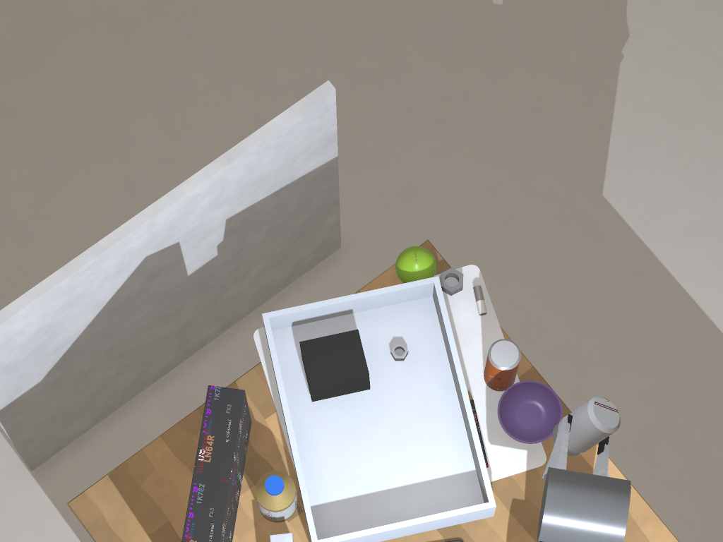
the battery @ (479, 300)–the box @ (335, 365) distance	28 centimetres
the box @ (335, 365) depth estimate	325 centimetres
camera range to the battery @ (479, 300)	335 centimetres
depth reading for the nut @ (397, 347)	333 centimetres
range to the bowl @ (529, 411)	330 centimetres
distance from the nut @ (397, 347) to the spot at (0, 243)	113 centimetres
